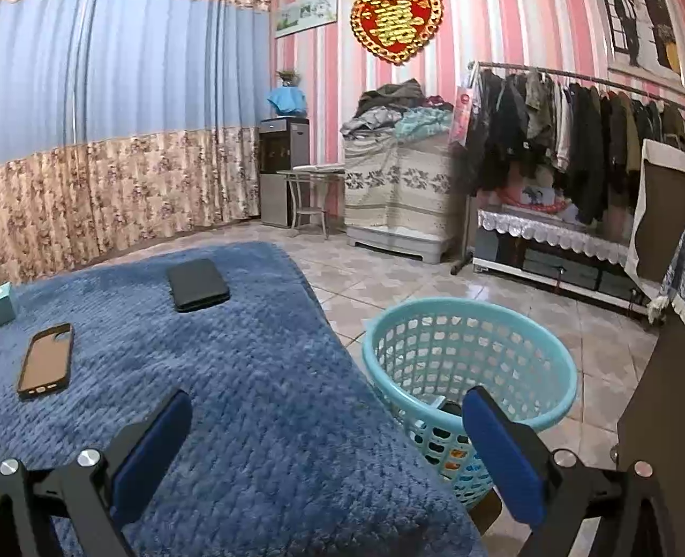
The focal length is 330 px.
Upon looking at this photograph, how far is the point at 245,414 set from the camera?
0.834ft

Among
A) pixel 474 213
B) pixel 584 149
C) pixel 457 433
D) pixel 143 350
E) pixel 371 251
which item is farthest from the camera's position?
pixel 371 251

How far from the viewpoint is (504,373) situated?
0.423 meters

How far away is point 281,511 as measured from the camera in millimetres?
174

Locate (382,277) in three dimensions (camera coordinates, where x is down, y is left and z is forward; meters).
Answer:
(-0.008, -0.228, 1.890)

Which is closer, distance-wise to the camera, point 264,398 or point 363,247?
point 264,398

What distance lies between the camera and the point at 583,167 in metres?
1.321

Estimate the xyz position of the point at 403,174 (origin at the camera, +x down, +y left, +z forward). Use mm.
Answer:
(-669, -391, 2024)

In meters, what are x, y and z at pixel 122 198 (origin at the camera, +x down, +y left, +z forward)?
(-0.660, 1.739, 2.147)

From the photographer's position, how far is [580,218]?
4.857 feet

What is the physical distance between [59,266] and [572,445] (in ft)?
9.985

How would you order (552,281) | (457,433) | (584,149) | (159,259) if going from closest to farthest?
(457,433) < (159,259) < (584,149) < (552,281)

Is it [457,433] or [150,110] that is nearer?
[457,433]

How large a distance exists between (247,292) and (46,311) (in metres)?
0.357

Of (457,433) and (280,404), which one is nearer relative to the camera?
(457,433)

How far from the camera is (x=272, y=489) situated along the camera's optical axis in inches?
7.48

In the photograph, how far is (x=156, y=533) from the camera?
0.461 ft

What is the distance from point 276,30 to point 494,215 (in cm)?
283.4

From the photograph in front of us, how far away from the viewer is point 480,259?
6.548 ft

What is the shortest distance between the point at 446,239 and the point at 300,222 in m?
1.398

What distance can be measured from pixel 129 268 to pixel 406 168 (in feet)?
5.933

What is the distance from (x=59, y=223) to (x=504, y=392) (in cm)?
268.0

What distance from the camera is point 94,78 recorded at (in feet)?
5.206
